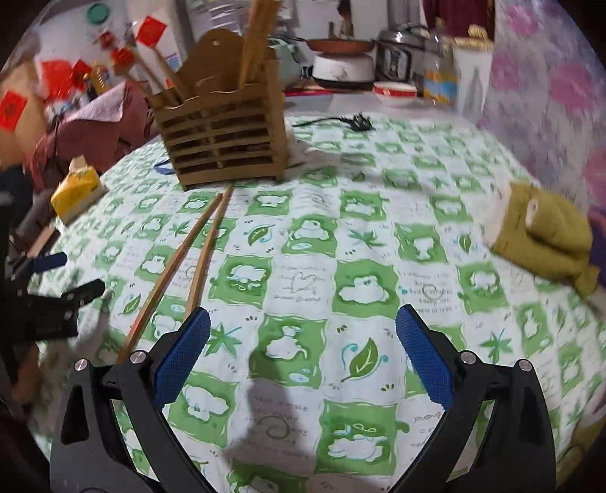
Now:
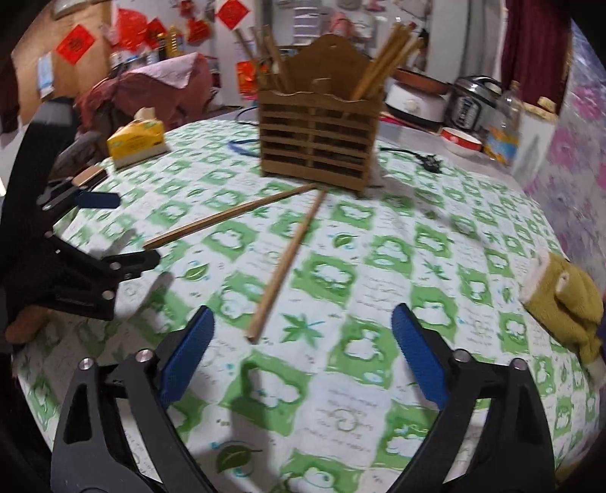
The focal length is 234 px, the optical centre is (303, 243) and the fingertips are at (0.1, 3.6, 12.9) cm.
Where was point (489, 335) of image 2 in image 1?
[446, 298]
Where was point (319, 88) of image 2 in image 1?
[205, 88]
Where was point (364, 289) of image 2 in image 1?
[282, 282]
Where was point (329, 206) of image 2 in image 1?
[246, 201]
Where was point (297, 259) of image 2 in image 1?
[213, 267]
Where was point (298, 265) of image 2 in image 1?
[214, 273]
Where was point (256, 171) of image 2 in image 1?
[179, 187]
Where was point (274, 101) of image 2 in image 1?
[170, 116]
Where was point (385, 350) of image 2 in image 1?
[309, 346]
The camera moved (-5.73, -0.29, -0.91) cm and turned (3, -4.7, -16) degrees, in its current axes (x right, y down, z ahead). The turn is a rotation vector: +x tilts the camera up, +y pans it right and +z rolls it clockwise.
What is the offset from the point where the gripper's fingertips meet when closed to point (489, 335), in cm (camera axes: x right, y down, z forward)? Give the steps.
Same point in image 1: (446, 298)
Lens distortion: too large to triangulate
Depth by eye ≈ 13.4 cm
Right of the camera ≈ 15.2 cm
Down from the camera ≈ 7.5 cm
From the fingertips = (right, down, depth) - fingertips = (15.2, 7.5, 13.4) - (0.1, 3.6, 12.9) = (15.1, 3.9, 0.5) cm
Between the fingers? no
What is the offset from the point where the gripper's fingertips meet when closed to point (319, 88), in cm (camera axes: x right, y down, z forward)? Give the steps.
Same point in image 1: (205, 88)
Lens distortion: too large to triangulate
Depth by eye ≈ 21.7 cm
Right of the camera ≈ 1.8 cm
Down from the camera ≈ -17.1 cm
From the fingertips = (right, down, depth) - fingertips = (1.8, -17.1, 21.7) - (0.1, 3.6, 12.9) = (1.7, -20.7, 8.8) cm
Between the fingers? no
